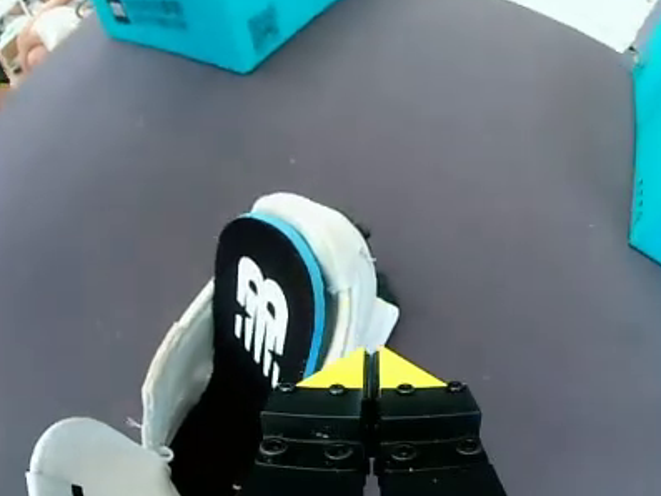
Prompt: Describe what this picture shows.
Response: A black gripper with yellow tips is over a white shoe with a black and blue insole sticking out of it, on a dark grey surface with bright blue boxes near the edges.

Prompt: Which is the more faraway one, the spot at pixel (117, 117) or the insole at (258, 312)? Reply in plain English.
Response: The spot at pixel (117, 117) is the more distant one.

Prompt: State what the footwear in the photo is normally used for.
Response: It is worn on the foot to protect and cushion it while walking or exercising.

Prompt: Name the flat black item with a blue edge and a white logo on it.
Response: A shoe insole

